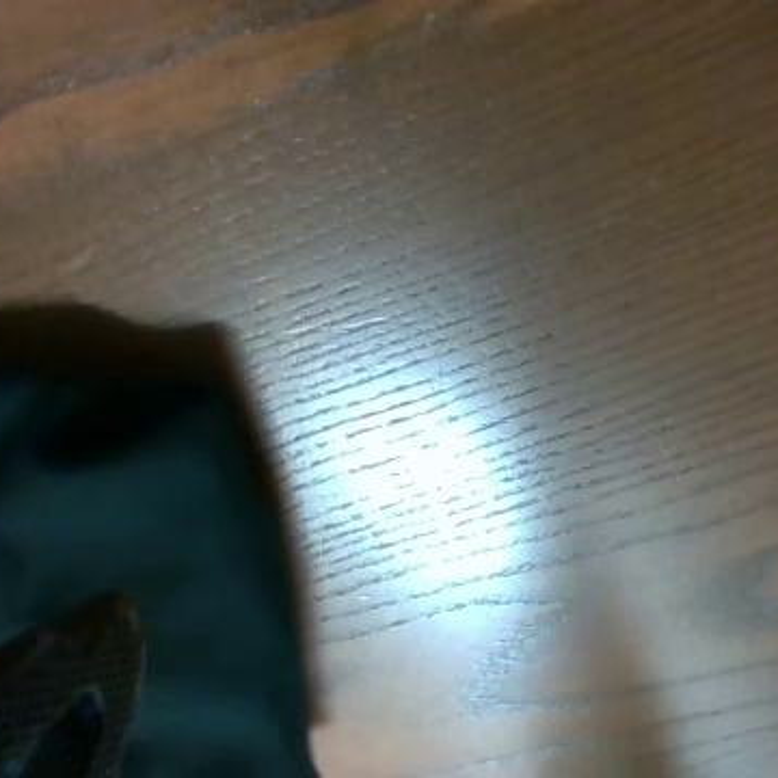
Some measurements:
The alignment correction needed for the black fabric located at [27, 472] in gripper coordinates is 13.3 cm left and 3.6 cm down.
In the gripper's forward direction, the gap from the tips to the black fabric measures 10.2 cm.
